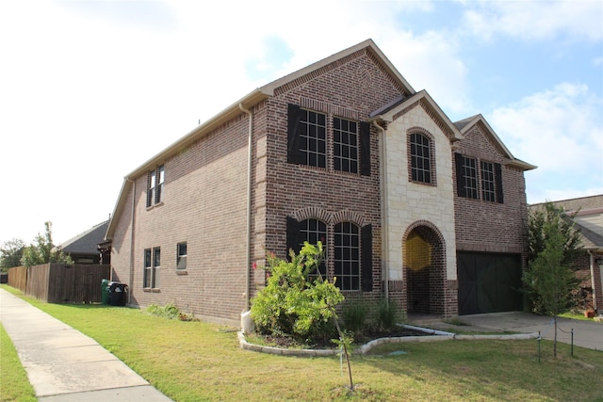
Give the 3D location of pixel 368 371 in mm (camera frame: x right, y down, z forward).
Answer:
(1076, 2725, 7676)

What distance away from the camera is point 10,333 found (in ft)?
37.3

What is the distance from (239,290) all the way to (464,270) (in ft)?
26.2

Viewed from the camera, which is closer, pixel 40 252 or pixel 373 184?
pixel 373 184

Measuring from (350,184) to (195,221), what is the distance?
5468mm

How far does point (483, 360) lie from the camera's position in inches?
355

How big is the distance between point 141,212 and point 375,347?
13.9 meters

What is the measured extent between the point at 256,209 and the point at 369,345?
443 cm

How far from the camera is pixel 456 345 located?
10.4 m

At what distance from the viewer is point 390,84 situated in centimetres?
1516

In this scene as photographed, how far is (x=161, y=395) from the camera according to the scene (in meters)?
6.34

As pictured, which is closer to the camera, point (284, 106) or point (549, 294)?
point (549, 294)

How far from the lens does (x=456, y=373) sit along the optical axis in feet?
26.0

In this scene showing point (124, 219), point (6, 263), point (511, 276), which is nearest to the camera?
point (511, 276)

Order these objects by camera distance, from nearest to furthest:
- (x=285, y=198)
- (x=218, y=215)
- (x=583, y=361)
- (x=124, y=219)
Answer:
1. (x=583, y=361)
2. (x=285, y=198)
3. (x=218, y=215)
4. (x=124, y=219)

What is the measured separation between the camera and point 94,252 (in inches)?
1419

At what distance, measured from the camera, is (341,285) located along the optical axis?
1274 centimetres

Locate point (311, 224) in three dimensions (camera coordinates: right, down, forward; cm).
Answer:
(26, 61, 1250)

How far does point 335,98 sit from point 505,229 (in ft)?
28.6

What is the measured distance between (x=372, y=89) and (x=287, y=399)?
1052 cm

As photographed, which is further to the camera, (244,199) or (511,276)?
(511,276)

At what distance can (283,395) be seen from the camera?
6.34 metres

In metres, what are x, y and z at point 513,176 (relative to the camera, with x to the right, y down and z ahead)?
(8.33, -0.96, 18.83)
